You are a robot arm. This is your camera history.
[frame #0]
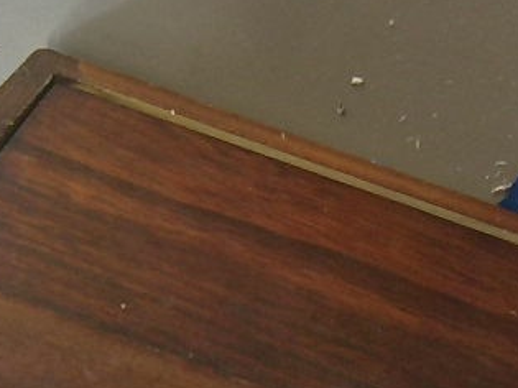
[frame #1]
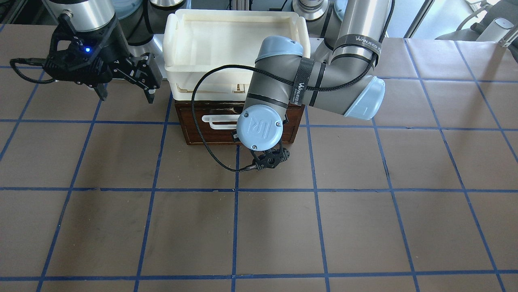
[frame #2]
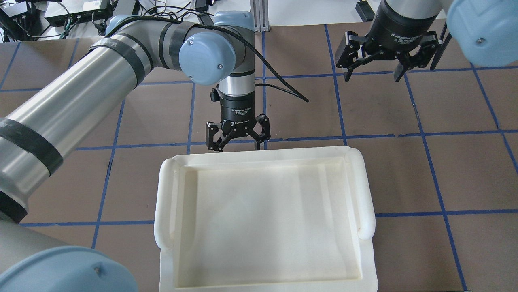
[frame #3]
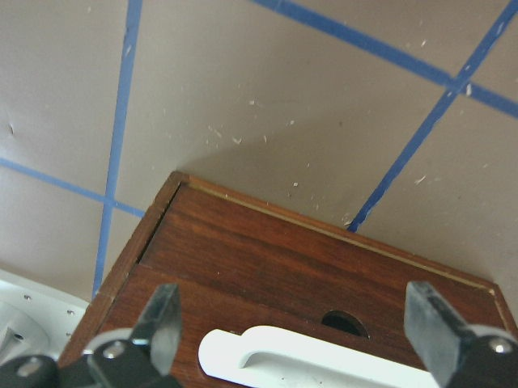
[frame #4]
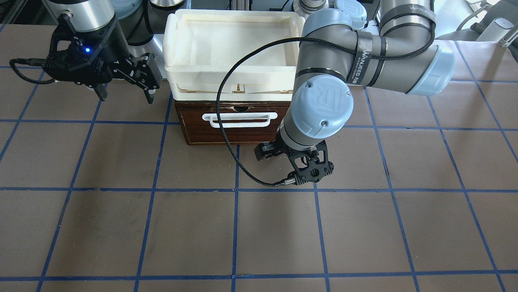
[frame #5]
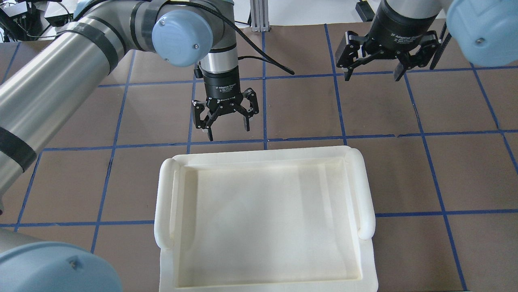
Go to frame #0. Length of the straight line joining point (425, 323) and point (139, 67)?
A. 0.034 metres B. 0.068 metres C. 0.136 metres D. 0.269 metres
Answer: C
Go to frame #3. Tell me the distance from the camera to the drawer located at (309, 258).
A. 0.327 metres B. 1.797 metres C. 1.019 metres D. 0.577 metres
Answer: A
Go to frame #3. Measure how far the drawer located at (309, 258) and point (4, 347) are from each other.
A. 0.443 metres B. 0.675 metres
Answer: A
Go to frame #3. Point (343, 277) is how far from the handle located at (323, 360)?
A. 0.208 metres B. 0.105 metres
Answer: B
